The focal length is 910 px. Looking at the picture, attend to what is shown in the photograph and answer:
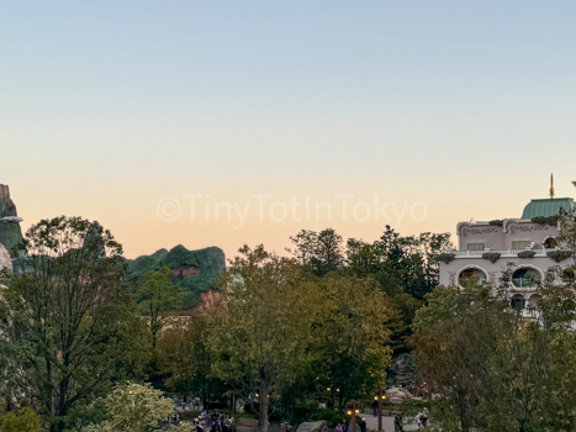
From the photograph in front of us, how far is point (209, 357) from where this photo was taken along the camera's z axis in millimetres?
58135

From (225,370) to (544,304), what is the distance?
28.2 m

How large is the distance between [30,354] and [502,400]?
60.6 ft

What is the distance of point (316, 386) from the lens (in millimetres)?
55423

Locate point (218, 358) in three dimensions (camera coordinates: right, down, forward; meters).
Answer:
(-4.03, 8.32, 53.28)

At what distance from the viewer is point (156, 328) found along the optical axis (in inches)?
2500

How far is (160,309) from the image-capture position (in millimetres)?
67645

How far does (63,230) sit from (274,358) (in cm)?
1847

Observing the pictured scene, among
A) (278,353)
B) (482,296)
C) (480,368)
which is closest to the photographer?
(480,368)

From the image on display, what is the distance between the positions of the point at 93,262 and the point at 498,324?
15.4m

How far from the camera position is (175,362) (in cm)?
6049

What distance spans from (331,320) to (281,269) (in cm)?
466

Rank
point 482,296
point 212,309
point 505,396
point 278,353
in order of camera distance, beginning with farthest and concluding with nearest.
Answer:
point 212,309 → point 278,353 → point 482,296 → point 505,396

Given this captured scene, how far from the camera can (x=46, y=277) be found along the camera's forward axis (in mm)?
34337

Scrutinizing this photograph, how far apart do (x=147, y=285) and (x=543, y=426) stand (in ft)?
161

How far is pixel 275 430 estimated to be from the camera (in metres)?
54.1

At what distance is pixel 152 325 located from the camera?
214 ft

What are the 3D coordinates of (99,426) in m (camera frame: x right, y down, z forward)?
(-6.35, 7.08, 30.76)

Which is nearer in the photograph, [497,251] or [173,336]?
[173,336]

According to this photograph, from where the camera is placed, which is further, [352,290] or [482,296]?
[352,290]

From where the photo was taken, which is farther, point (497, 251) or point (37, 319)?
point (497, 251)

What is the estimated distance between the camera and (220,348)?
51340 mm

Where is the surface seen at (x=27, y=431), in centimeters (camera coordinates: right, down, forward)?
(-698, 577, 2452)
